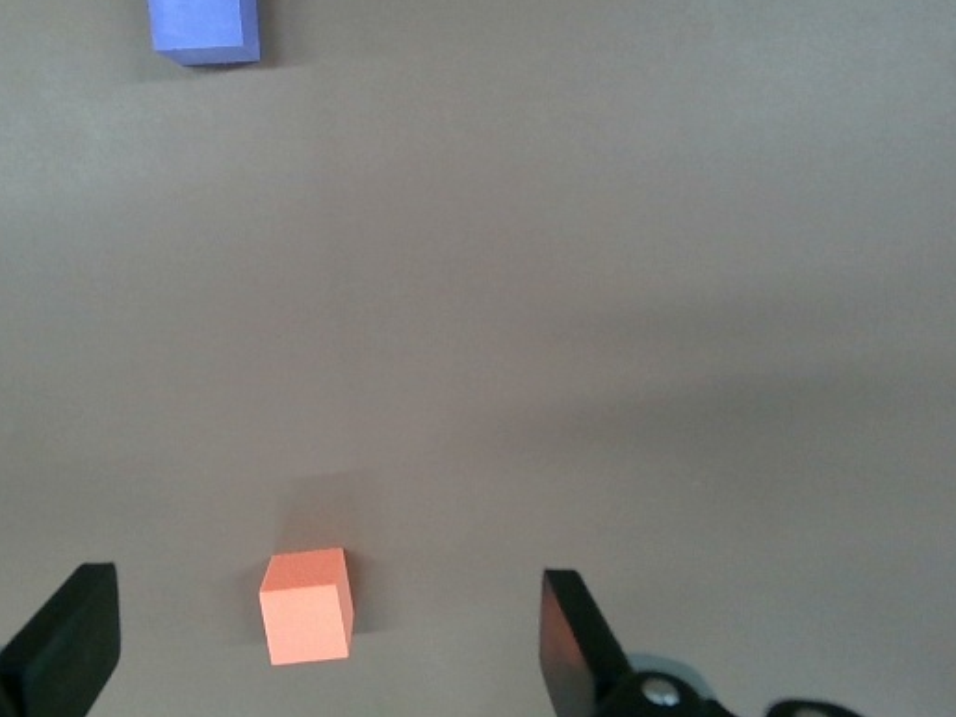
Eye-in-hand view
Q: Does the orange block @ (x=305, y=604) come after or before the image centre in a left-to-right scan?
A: before
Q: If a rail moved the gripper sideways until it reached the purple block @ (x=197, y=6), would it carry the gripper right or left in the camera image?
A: left
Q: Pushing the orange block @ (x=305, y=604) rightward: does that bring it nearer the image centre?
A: yes
